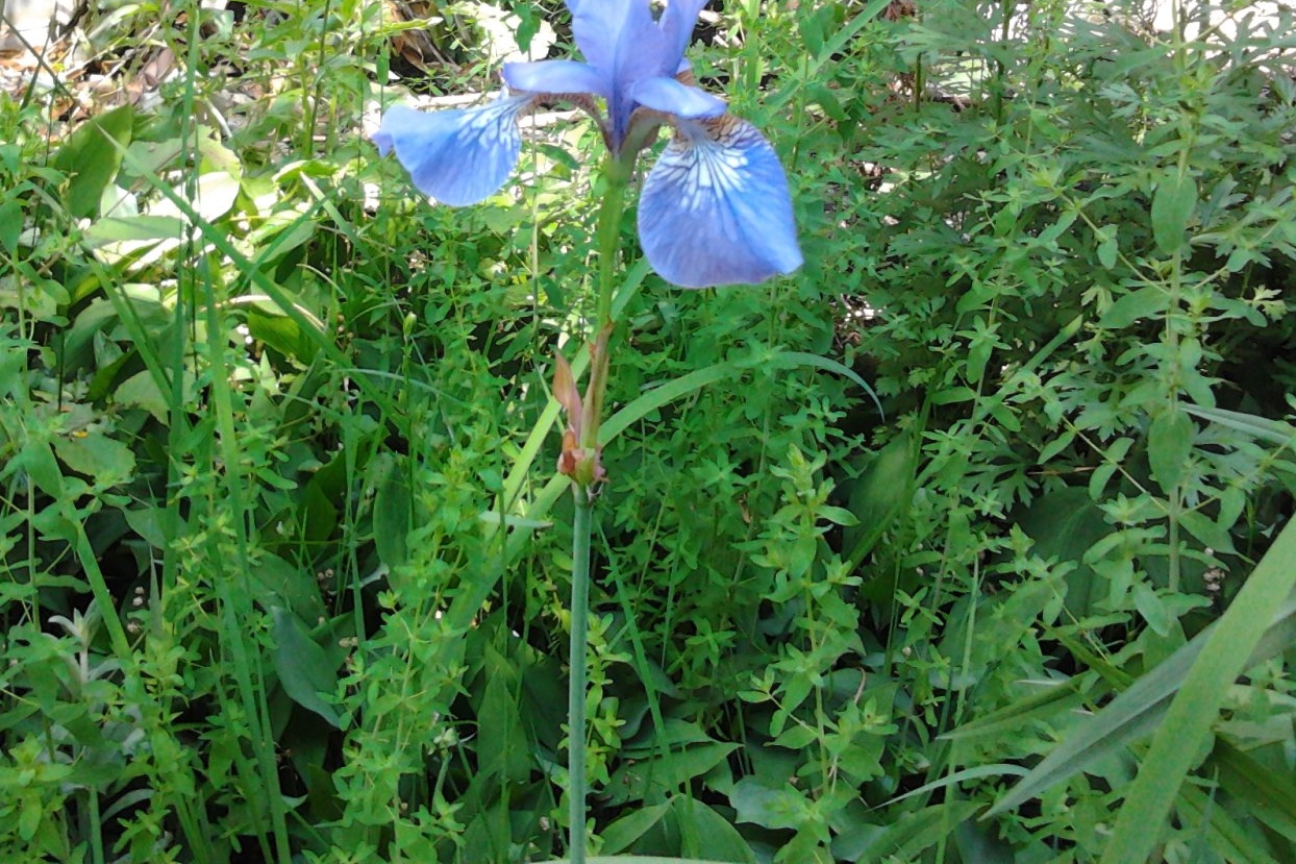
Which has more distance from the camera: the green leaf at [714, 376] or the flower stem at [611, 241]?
The green leaf
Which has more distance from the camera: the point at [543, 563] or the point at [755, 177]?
The point at [543, 563]
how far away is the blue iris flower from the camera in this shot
41.3 cm
